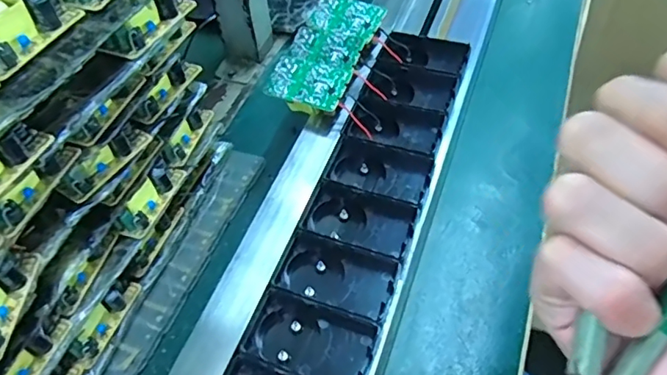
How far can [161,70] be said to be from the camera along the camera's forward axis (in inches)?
14.40

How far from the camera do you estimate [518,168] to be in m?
0.47

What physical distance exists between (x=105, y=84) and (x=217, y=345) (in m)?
0.17

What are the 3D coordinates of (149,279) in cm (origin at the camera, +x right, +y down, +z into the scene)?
(-13.5, 6.8, 39.2)

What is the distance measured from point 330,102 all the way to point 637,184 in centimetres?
25.7

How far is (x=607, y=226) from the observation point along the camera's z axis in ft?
0.55

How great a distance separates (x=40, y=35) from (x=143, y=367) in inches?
8.74

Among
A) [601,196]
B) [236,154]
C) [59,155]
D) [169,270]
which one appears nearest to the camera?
[601,196]

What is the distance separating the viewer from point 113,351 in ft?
1.20

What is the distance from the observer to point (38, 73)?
274mm

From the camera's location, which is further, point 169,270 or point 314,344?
point 169,270

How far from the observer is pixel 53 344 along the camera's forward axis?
0.33m

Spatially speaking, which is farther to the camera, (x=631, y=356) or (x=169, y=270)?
(x=169, y=270)

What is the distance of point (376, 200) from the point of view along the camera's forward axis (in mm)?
358

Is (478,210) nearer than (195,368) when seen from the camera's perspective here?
No

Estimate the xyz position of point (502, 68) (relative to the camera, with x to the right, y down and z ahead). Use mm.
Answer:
(172, -121, 546)

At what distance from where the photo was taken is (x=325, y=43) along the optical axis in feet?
1.44

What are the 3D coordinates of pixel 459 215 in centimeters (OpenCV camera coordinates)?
(10.3, 2.2, 43.6)

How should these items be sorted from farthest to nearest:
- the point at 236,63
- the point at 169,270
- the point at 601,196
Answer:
the point at 236,63 > the point at 169,270 > the point at 601,196

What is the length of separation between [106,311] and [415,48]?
31.8 cm

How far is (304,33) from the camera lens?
1.477ft

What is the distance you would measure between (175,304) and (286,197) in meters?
0.12

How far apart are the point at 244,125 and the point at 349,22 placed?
0.448ft
